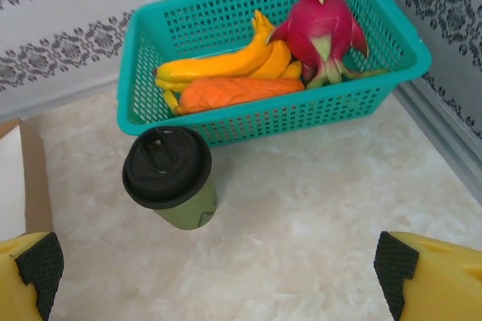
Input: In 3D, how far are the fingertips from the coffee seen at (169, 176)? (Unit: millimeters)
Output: 206
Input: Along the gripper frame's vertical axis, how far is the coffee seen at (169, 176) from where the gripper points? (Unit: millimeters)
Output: 97 down
